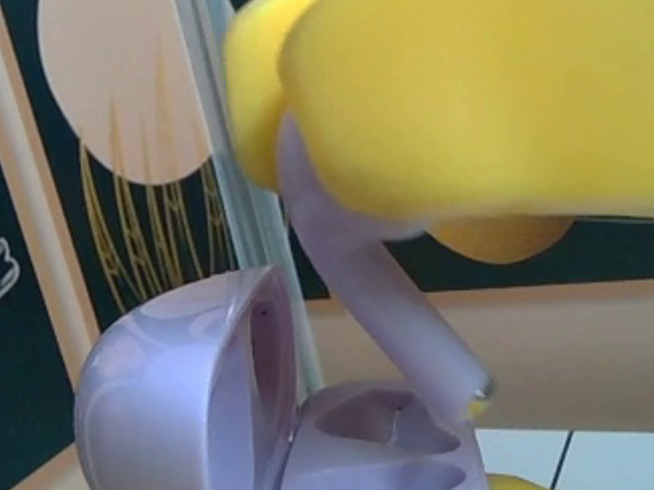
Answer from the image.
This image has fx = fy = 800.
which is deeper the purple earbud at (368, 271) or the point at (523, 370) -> the point at (523, 370)
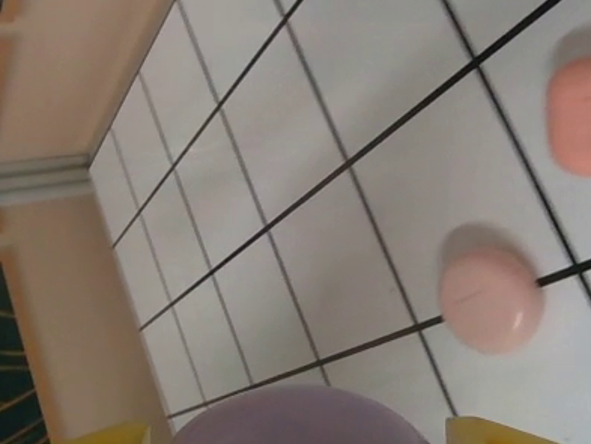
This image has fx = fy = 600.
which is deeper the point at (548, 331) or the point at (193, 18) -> the point at (193, 18)
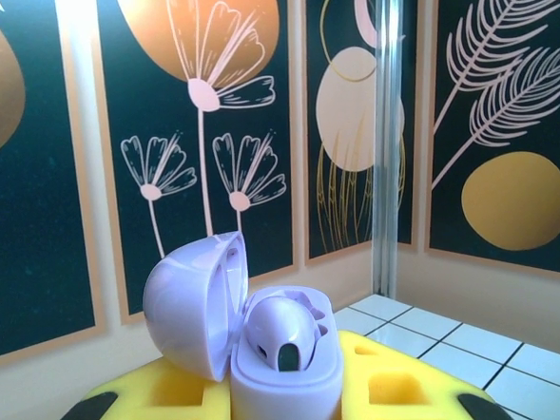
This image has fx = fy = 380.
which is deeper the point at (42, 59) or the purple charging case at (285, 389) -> the point at (42, 59)
